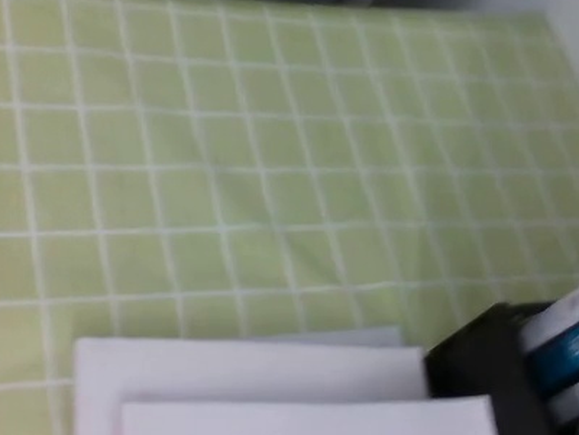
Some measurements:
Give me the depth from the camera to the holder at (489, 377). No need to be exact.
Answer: 53 centimetres
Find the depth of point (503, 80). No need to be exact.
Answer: 75 centimetres
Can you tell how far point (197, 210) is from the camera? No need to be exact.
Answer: 57 centimetres
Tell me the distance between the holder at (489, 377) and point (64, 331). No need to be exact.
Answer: 25 centimetres
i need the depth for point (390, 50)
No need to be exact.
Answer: 71 centimetres
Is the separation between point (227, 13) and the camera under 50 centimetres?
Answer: no
